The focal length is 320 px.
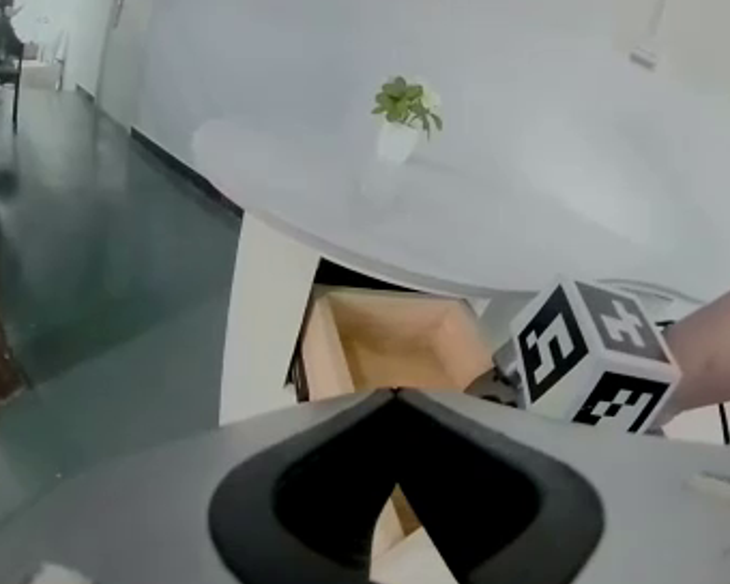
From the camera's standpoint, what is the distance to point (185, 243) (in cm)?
144.8

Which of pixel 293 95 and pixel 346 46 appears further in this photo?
pixel 293 95

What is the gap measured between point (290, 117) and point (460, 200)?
48.51 inches

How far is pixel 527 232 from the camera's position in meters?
0.435

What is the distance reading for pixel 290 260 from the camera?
14.63 inches

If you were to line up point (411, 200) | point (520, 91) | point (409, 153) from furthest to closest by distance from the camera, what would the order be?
point (520, 91) → point (409, 153) → point (411, 200)

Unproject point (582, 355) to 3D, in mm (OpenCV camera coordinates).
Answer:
(84, 28, 112)

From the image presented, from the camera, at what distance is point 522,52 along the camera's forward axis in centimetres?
81.0

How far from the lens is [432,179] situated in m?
0.510

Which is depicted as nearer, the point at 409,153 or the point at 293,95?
the point at 409,153

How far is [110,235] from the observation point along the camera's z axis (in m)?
1.319

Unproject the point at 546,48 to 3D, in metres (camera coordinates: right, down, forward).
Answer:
(0.588, -0.782, 0.767)

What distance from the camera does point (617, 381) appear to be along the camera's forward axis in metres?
0.105

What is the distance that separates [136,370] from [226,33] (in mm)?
1718

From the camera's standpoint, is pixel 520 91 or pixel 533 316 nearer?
pixel 533 316

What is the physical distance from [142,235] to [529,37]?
5.971 feet

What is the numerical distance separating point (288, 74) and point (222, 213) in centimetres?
85.4

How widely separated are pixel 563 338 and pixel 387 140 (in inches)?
18.62

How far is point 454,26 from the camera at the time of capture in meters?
0.881

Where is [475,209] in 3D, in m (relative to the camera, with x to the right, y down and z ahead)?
(0.160, -0.118, 0.439)

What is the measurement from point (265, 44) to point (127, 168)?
1295mm

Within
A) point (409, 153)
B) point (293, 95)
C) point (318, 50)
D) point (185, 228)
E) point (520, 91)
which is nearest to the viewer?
point (409, 153)

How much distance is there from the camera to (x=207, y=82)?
1571 millimetres
